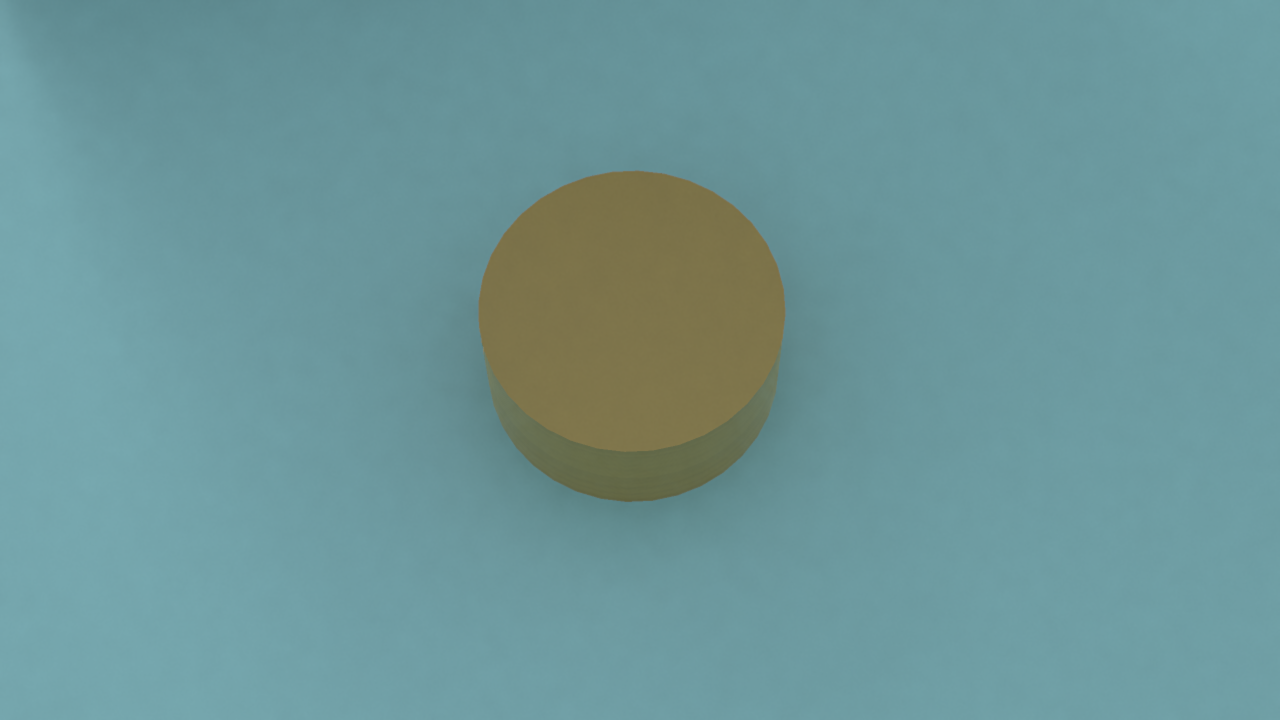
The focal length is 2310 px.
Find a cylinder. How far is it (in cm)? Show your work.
Position in the image: (632, 334)
Edges: (609, 499), (647, 172)
Apparent size = √((647 - 609)² + (499 - 172)²) = 329 px
Actual size ≈ 4.7 cm
Depth = focal length × actual size / apparent size = 2310 × 4.7 / 329 = 33.0 cm
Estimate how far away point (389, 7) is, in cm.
36.8
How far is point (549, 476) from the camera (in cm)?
33.7
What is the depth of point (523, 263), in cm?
32.7
